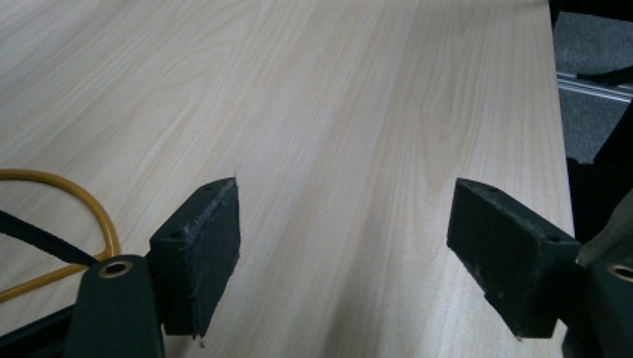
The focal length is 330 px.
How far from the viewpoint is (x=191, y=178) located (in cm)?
17.8

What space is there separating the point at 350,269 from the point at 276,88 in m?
0.130

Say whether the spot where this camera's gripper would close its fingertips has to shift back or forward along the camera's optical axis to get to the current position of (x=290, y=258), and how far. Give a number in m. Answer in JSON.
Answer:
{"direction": "forward", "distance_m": 0.039}

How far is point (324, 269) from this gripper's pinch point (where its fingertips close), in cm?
5.0

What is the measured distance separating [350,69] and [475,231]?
170mm

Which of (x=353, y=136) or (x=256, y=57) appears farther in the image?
(x=256, y=57)

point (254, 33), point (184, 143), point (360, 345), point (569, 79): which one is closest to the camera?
point (360, 345)

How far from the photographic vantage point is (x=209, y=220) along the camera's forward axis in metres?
0.078

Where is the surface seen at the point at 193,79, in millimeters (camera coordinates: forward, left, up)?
(223, 85, 69)

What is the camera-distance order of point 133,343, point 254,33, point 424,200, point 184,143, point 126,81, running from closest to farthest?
point 133,343 → point 424,200 → point 184,143 → point 126,81 → point 254,33

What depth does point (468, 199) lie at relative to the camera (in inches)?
3.52

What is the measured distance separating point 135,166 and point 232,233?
12.0 centimetres

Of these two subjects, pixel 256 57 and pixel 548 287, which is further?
pixel 256 57

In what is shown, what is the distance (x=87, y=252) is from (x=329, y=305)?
117 millimetres

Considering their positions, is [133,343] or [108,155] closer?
[133,343]

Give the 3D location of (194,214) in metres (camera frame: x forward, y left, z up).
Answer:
(0.077, 0.029, -0.008)

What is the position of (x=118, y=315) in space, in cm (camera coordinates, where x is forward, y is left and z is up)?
(5.5, 3.4, -2.3)

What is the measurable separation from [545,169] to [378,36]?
0.149 meters

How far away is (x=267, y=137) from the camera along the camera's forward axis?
19.4 cm

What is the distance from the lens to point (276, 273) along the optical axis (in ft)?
0.488

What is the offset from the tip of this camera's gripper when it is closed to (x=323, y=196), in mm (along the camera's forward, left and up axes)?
(58, 6, -1)

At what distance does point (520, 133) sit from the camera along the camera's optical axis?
7.69 inches

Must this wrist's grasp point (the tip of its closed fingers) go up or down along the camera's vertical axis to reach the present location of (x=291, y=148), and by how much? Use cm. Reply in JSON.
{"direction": "up", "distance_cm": 2.5}

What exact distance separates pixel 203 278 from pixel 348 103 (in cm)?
16.0

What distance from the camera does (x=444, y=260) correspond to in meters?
0.152

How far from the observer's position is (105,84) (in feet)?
0.724

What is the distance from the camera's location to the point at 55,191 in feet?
0.568
